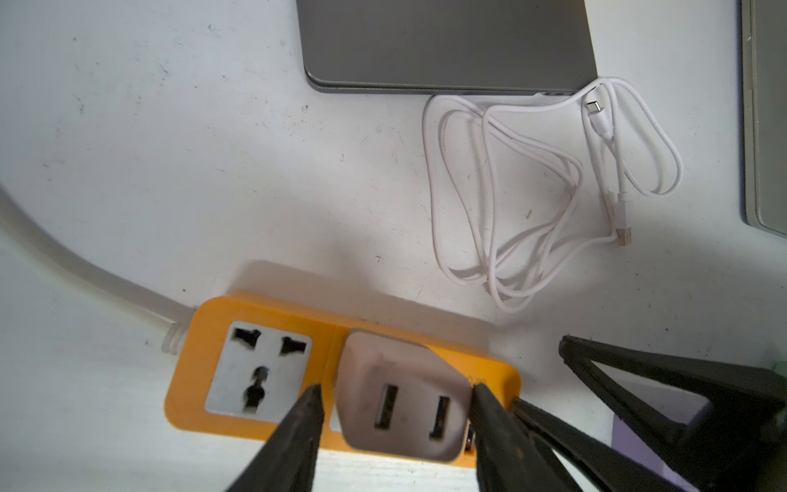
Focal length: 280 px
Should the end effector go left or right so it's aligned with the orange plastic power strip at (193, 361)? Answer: left
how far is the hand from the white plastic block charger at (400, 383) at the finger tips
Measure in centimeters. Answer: 1.6
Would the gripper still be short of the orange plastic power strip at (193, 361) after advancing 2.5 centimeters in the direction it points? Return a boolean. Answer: False
